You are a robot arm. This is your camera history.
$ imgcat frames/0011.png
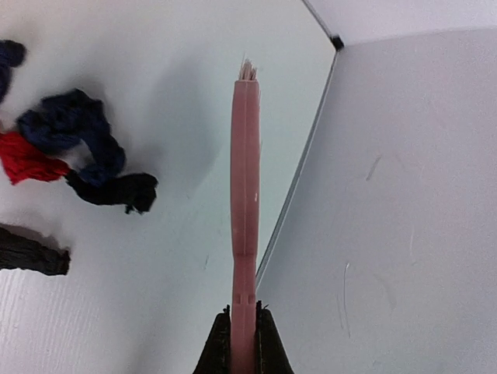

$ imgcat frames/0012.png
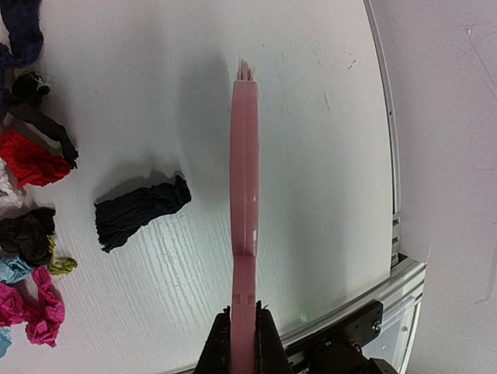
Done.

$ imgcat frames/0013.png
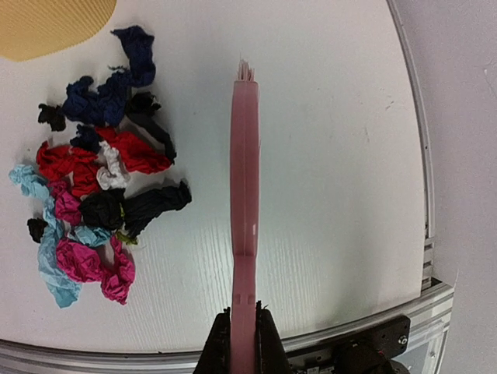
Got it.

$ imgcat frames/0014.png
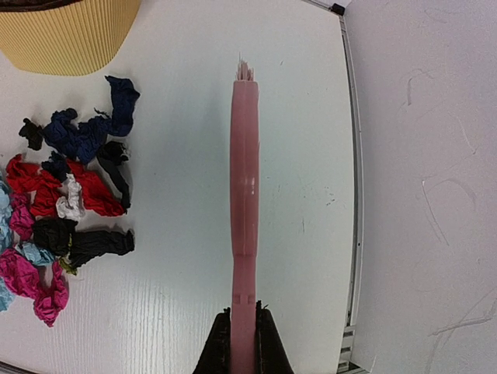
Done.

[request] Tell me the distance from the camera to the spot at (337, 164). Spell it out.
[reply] forty centimetres
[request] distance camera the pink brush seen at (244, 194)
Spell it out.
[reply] nine centimetres
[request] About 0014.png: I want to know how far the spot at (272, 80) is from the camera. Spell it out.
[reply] thirty-nine centimetres
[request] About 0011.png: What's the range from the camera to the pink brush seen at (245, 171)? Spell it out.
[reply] nine centimetres
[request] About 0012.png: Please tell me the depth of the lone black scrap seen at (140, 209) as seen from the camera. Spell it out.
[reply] nineteen centimetres
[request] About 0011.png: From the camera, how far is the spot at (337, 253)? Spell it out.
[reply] thirty-three centimetres
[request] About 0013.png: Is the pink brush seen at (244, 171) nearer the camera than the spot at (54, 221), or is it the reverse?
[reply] the pink brush seen at (244, 171)
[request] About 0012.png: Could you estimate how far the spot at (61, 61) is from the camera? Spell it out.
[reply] sixteen centimetres
